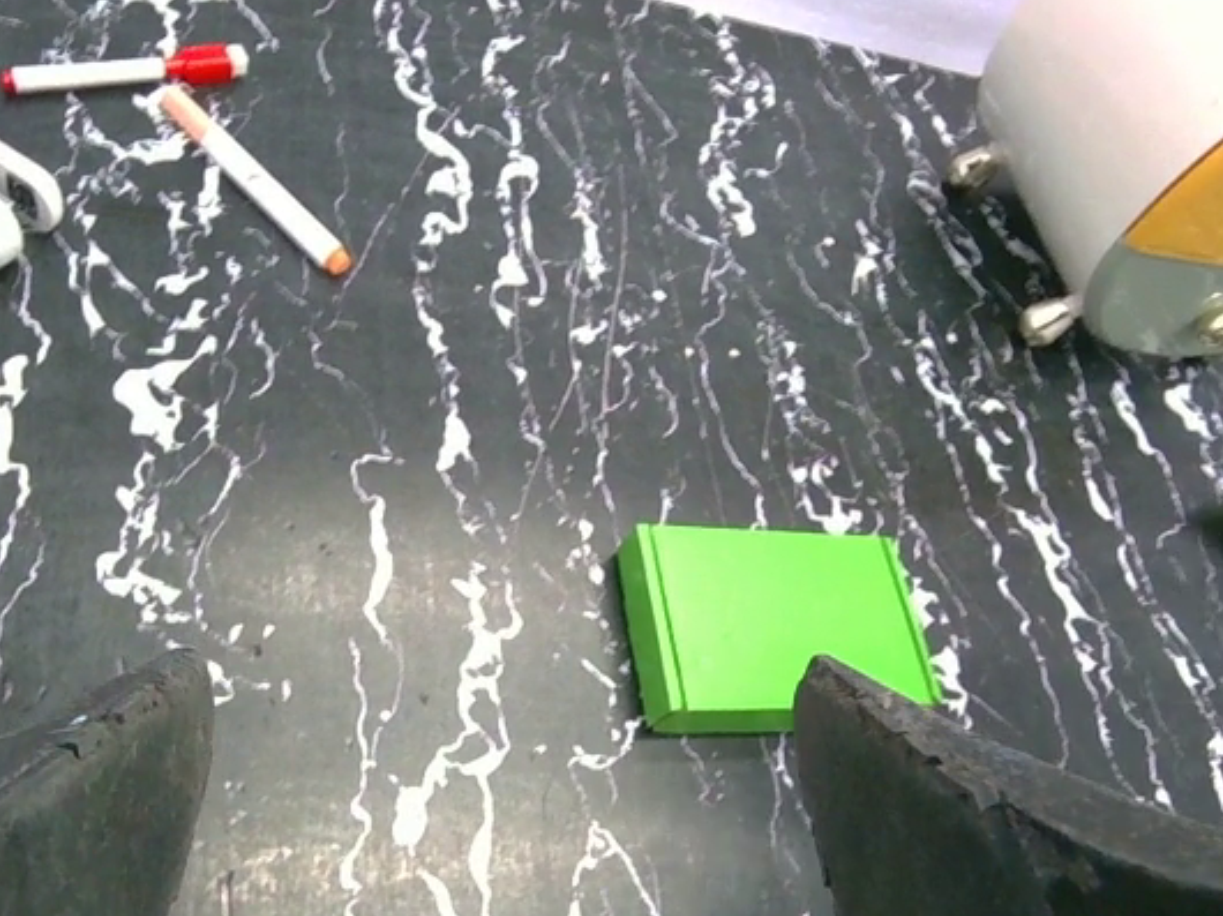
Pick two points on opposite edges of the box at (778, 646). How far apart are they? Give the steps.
Actual size ≈ 8.6 cm
Endpoints: (778, 531), (778, 732)
Apparent size = 732 - 531 = 201 px
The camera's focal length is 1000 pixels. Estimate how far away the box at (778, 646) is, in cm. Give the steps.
Depth = focal length * actual size / apparent size = 1000 * 8.6 / 201 = 42.8 cm
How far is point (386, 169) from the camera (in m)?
0.497
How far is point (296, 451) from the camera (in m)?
0.408
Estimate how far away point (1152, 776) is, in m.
0.470
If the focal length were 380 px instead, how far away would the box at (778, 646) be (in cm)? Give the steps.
Depth = focal length * actual size / apparent size = 380 * 8.6 / 201 = 16.3 cm
